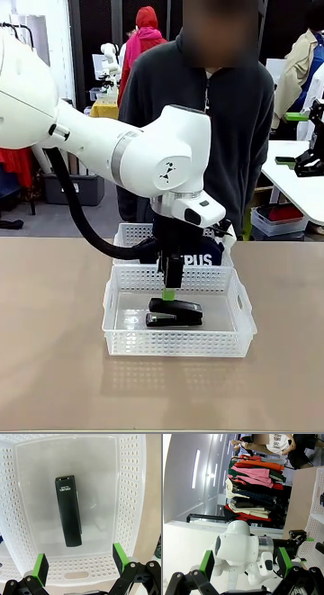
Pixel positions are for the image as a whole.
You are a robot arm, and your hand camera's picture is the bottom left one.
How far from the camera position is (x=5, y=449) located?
15.0 cm

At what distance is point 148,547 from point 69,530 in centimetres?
24.4

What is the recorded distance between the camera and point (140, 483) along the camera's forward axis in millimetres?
152

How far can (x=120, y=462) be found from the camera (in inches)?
7.64

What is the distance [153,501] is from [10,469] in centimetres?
29.4

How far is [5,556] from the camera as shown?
271mm

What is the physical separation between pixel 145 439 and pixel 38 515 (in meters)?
0.226

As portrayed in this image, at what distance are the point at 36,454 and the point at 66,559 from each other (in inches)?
9.30

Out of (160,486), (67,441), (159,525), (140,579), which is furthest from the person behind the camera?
(159,525)

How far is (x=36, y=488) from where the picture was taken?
21.0 cm

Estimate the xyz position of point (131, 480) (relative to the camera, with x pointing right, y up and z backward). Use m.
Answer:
(0.079, 0.053, -0.173)

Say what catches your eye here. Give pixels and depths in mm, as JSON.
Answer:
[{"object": "black stapler", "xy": [68, 510], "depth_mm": 184}]

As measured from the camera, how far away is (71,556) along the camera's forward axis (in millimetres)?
283

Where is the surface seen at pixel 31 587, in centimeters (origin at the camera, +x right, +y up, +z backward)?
(-4.0, -6.1, -8.2)

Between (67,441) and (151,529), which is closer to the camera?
(67,441)

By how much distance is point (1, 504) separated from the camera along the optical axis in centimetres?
15.4

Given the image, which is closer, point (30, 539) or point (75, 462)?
point (75, 462)

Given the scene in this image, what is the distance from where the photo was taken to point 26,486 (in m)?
0.206
